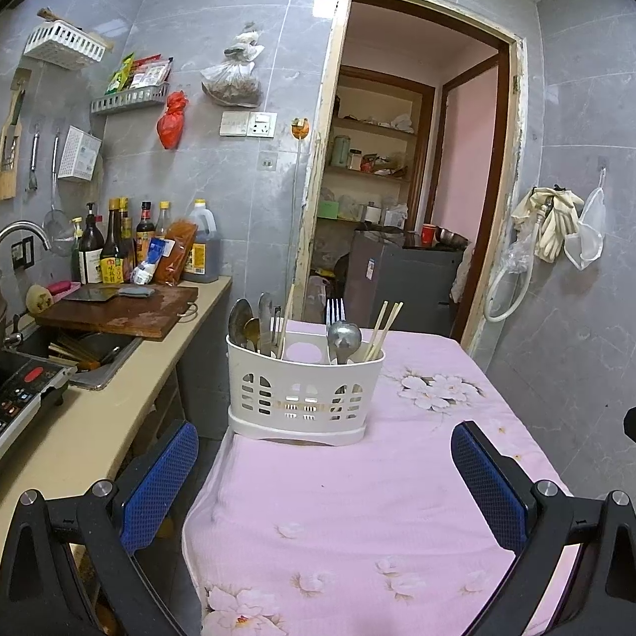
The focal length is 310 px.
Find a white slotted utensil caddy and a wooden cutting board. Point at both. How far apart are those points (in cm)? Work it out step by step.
White slotted utensil caddy: at (278, 398), depth ≈ 34.9 cm
Wooden cutting board: at (151, 318), depth ≈ 55.4 cm
Gap in the image plane ≈ 32.0 cm
Depth gap = 55.4 - 34.9 = 20.5 cm
Straight-line distance = √(gap in the image plane² + depth gap²) = √(32.0² + 20.5²) = 38.0 cm
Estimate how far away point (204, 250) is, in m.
0.820
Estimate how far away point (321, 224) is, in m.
2.100
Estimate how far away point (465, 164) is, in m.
1.440
